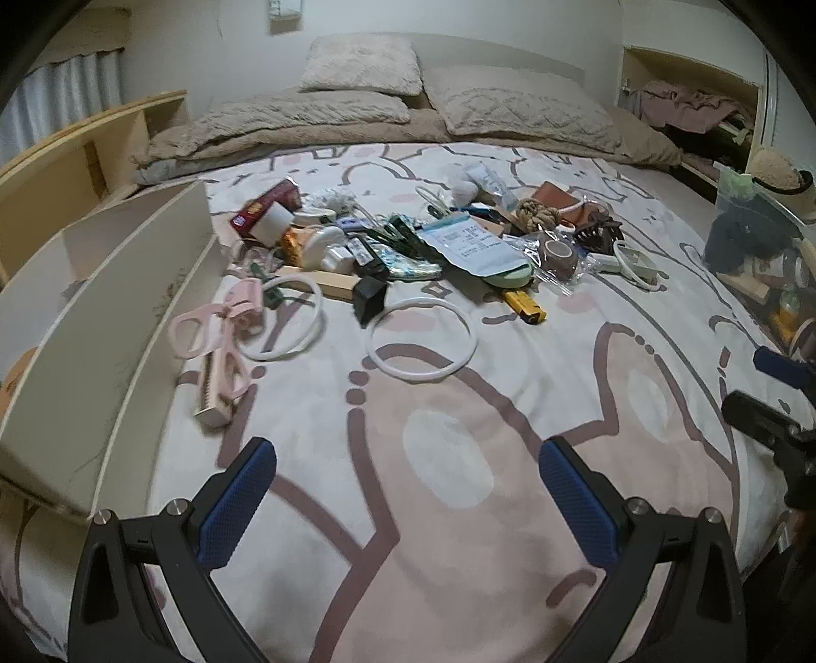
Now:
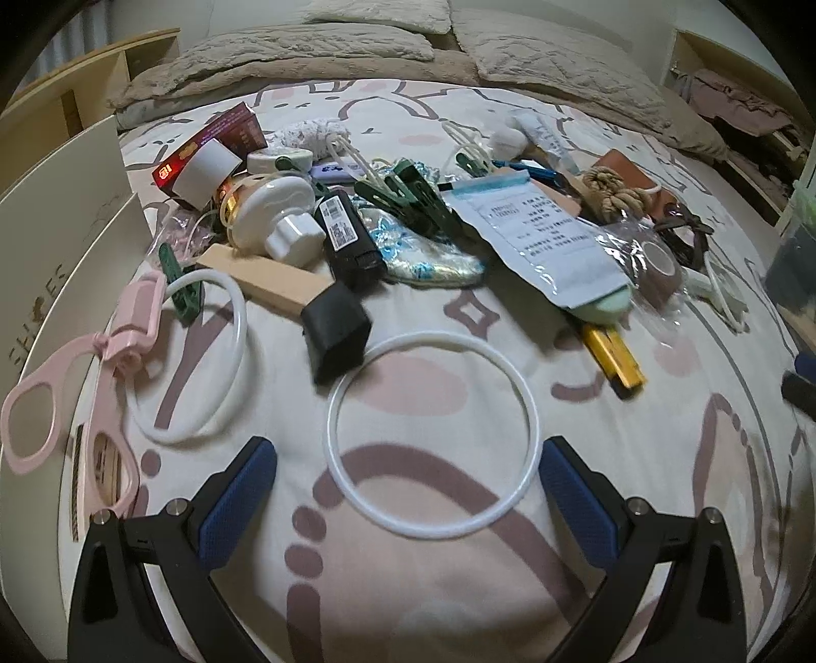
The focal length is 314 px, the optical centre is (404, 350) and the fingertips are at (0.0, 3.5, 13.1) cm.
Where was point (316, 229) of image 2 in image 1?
[349, 255]
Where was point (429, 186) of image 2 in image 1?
[409, 228]
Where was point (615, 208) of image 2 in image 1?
[535, 225]
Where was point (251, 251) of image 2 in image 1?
[311, 268]
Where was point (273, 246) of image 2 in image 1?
[327, 263]
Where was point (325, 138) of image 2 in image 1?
[341, 201]
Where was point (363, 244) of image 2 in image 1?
[376, 261]
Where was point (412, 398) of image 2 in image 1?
[409, 326]
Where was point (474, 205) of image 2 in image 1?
[434, 236]
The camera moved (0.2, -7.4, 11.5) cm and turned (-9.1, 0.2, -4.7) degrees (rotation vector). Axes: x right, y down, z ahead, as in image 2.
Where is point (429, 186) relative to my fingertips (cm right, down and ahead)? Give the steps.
Same point in image 1: (409, 228)
Lens distortion: too large to triangulate
Estimated depth ≈ 14.7 cm
Right of the camera ≈ 1.3 cm
Down from the camera ≈ -8.5 cm
From the fingertips = (right, down, depth) − fingertips = (1.3, -8.5, 14.7) − (0.0, 3.5, 13.1) = (1.3, -12.0, 1.6) cm
Between the fingers? no
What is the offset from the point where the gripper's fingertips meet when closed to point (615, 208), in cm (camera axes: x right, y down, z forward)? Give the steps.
Same point in image 1: (535, 225)
Lens distortion: too large to triangulate
Estimated depth ≈ 18.9 cm
Right of the camera ≈ 16.8 cm
Down from the camera ≈ -11.2 cm
From the fingertips = (right, down, depth) − fingertips = (16.8, -11.2, 18.9) − (0.0, 3.5, 13.1) = (16.8, -14.7, 5.8) cm
Between the fingers? no
